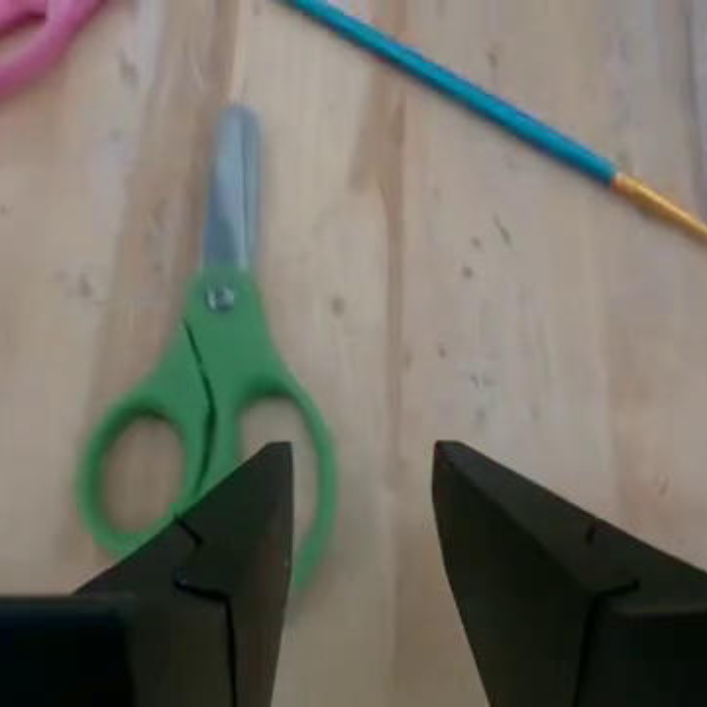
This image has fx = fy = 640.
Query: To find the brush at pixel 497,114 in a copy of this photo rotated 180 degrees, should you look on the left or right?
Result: Left
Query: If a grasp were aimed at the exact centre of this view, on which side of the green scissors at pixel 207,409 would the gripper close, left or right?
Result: Right
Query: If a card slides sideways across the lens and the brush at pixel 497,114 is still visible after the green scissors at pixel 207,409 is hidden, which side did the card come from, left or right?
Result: Left
